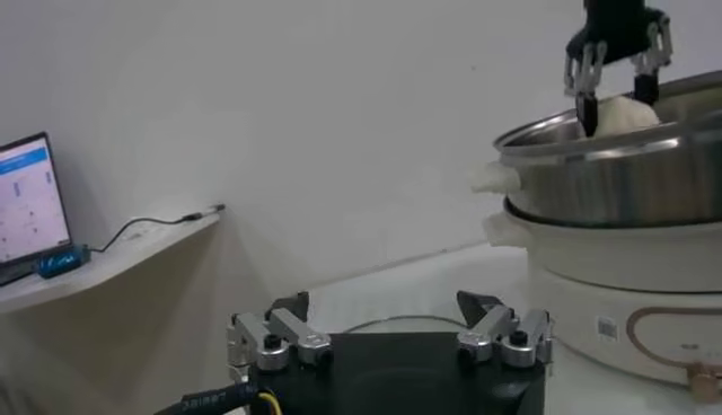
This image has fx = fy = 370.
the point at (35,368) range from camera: 94.9 cm.
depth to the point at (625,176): 26.1 cm.
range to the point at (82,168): 79.7 cm.
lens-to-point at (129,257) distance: 53.3 cm.
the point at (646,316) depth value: 28.2 cm.
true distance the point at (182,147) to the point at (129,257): 30.2 cm.
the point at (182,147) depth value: 75.8 cm.
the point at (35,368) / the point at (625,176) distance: 131.6 cm.
